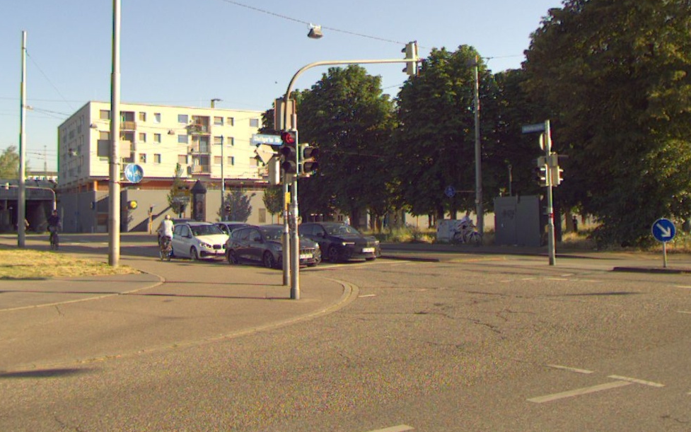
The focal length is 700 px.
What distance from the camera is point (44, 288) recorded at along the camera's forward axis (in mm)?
13297

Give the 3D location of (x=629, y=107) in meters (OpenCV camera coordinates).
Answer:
(13.11, -4.90, 34.00)

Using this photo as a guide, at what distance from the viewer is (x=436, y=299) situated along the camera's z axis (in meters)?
12.7

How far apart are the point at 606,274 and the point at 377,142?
3967cm

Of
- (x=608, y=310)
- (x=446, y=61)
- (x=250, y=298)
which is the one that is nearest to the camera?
(x=608, y=310)

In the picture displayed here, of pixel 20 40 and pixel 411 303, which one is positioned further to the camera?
pixel 20 40

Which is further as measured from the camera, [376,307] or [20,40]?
[20,40]

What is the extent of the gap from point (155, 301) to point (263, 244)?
36.1 feet

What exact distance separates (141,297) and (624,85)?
88.5 feet

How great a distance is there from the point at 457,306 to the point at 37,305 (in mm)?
7032

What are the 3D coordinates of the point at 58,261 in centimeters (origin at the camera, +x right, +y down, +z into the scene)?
(-817, 128, 1911)

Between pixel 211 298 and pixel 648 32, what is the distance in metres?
26.9

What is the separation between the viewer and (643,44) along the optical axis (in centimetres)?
3082

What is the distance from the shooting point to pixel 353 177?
55.4 meters

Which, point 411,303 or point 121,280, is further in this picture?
point 121,280

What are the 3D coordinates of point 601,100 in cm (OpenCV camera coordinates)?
(1273, -559, 3648)

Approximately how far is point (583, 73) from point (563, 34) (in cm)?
334

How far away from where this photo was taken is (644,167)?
33.0 meters

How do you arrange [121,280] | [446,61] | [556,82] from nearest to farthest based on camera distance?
[121,280] < [556,82] < [446,61]

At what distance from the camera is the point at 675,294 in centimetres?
1246

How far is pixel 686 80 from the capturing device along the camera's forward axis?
103ft

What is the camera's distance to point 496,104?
51070 millimetres

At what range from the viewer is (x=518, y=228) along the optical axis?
38.6 meters
